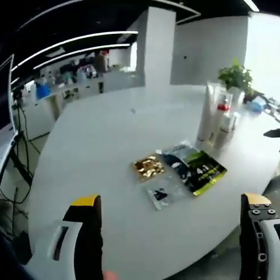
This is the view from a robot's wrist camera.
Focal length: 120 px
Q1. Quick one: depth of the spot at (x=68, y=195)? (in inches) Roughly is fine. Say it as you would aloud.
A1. Nine inches

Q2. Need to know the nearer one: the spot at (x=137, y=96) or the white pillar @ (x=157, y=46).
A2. The spot at (x=137, y=96)

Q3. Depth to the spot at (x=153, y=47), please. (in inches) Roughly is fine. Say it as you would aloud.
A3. Eighty-four inches

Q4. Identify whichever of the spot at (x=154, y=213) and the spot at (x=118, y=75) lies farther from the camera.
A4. The spot at (x=118, y=75)

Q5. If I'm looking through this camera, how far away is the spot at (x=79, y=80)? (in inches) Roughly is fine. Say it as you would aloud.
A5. One hundred seventeen inches

